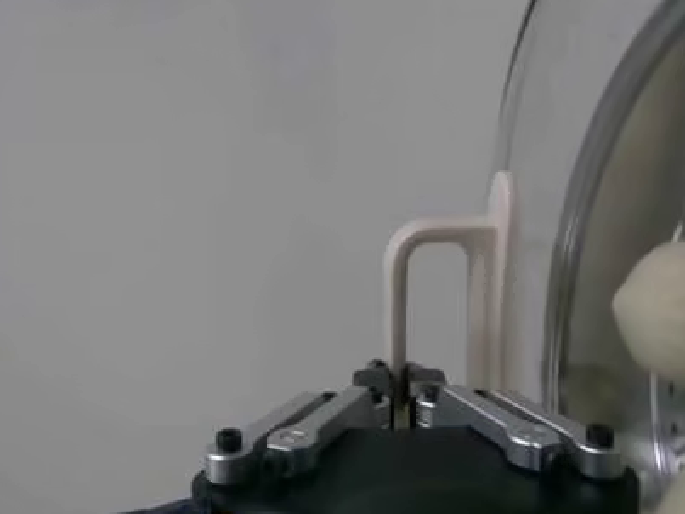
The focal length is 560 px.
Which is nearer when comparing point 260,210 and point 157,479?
point 260,210

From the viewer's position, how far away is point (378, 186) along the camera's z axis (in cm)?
52.3

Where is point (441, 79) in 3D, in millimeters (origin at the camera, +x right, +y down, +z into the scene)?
(91, -163, 505)

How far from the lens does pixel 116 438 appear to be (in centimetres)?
58.3

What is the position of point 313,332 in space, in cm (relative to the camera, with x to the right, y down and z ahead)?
(-2.8, 7.4, 55.1)

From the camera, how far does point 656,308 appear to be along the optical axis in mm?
278

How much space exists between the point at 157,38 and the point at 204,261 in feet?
0.696

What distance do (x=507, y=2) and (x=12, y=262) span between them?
0.532 m

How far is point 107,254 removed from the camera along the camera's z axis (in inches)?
21.71

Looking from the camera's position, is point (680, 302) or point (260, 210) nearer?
point (680, 302)

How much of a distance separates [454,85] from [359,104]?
89mm

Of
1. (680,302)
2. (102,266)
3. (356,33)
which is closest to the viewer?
(680,302)

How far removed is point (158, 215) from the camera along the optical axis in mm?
543

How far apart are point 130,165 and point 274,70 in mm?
165

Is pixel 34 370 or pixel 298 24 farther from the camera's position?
pixel 34 370

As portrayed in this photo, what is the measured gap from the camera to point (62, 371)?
1.881 feet

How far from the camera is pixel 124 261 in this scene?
55.2cm

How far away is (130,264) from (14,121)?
0.566 feet

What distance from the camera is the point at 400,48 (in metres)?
0.503

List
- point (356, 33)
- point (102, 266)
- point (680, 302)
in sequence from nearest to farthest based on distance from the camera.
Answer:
1. point (680, 302)
2. point (356, 33)
3. point (102, 266)

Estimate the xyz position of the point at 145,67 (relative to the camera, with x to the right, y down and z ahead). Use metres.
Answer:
(-0.184, -0.177, 0.524)

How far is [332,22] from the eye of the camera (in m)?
0.505

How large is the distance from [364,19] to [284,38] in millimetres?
75
